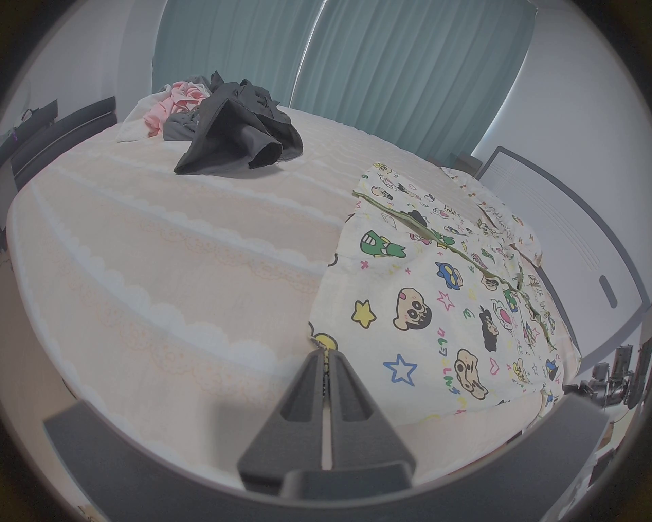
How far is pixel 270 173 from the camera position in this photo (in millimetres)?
226

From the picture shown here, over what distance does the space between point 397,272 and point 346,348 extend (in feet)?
0.309

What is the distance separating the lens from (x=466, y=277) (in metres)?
0.204

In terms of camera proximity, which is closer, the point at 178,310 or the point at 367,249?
the point at 178,310

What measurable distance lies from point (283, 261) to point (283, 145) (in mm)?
282

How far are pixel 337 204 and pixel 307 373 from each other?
196mm

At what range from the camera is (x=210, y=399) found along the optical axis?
6.4cm

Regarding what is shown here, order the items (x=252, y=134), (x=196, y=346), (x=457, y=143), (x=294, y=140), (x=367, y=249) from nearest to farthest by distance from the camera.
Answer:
1. (x=196, y=346)
2. (x=367, y=249)
3. (x=252, y=134)
4. (x=294, y=140)
5. (x=457, y=143)

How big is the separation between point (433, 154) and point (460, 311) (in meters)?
1.786

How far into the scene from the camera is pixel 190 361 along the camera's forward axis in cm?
7.2

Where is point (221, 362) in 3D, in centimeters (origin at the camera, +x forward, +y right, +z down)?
(7.8, -5.5, 5.4)

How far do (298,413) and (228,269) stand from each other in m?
0.099

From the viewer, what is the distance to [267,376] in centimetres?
8.1

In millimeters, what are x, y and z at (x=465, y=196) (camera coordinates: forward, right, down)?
(690, 688, -316)

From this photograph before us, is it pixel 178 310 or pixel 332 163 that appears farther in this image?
pixel 332 163

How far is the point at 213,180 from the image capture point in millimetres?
179

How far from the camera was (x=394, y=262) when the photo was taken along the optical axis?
0.538 ft

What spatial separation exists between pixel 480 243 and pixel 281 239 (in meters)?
0.405

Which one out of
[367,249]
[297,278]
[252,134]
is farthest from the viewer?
[252,134]

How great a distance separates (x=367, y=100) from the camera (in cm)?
105.3

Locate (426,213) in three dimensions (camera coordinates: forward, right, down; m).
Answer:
(0.301, 0.195, -0.091)

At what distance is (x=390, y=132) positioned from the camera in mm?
1226

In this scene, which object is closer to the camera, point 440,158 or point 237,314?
point 237,314
